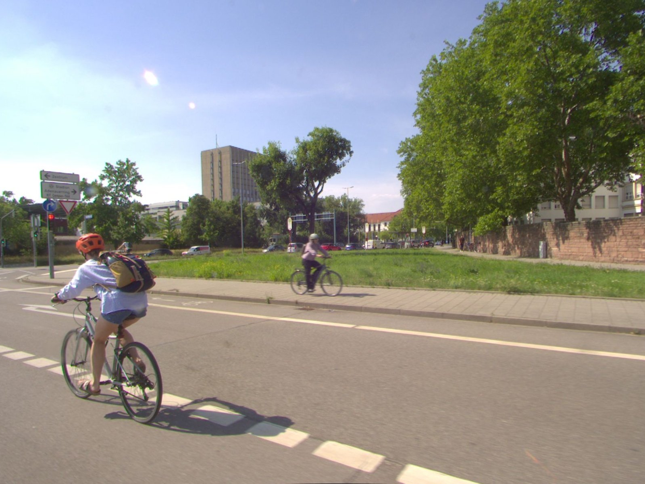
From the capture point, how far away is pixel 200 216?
77.5 metres

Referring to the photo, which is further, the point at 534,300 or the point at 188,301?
the point at 188,301

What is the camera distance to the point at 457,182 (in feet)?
100

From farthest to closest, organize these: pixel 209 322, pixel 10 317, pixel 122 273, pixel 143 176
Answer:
pixel 143 176 → pixel 10 317 → pixel 209 322 → pixel 122 273

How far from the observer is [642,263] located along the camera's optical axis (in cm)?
1838

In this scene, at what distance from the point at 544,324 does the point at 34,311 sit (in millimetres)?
11728

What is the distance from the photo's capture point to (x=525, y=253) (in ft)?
96.2

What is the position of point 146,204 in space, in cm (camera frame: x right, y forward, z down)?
(-2819, 6474, -571)

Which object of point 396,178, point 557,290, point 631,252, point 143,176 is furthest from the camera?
point 143,176

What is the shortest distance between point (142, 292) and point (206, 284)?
1193 centimetres

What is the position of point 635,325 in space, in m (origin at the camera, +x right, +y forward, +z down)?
(5.62, 6.90, 1.44)

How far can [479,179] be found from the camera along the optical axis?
29.8 meters

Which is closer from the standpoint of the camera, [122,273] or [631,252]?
[122,273]

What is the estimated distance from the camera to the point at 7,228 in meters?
48.0

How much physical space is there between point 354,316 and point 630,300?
6426 millimetres

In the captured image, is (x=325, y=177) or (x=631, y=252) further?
(x=325, y=177)

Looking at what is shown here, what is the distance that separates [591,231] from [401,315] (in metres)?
18.6

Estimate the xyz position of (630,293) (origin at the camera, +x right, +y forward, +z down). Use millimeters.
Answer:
(7519, 9382, 1201)

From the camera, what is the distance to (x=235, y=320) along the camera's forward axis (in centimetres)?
858

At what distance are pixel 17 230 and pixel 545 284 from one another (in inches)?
2268

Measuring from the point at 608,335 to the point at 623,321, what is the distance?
35.7 inches

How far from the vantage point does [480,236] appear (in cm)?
4006

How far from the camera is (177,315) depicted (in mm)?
9278
